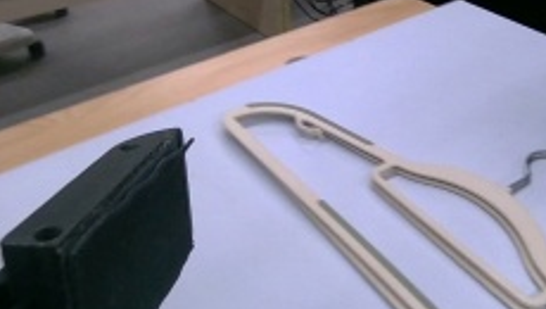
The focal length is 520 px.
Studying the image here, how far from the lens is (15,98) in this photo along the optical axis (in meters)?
1.68

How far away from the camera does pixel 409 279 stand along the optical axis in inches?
12.82

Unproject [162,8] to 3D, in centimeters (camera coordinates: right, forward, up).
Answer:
(-44.2, 216.3, 60.0)

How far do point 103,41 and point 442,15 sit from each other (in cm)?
157.5

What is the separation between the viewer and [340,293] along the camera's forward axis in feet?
1.06

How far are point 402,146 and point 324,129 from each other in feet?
0.22

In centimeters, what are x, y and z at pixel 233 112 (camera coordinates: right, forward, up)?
(-3.2, 46.1, 3.7)

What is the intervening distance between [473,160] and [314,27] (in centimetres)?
32.1

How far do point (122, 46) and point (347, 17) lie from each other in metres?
1.41

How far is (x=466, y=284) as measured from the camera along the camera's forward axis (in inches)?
12.52

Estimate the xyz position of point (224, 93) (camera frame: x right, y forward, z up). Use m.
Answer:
(-0.045, 0.506, 0.059)

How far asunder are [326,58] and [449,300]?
31.3 centimetres

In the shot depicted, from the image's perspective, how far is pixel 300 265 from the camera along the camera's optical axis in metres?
0.34

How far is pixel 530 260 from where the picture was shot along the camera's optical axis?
323 mm

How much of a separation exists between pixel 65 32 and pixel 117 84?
0.49m

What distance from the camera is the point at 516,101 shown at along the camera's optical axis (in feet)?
1.53

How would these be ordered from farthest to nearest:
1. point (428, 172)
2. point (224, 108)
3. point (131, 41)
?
point (131, 41) → point (224, 108) → point (428, 172)

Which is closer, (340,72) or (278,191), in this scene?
(278,191)

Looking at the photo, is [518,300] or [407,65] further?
[407,65]

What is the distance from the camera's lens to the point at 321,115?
469 mm

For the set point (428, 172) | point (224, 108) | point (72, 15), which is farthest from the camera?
point (72, 15)

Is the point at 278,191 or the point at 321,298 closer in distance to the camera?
the point at 321,298

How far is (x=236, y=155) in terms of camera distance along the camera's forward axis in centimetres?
43.4
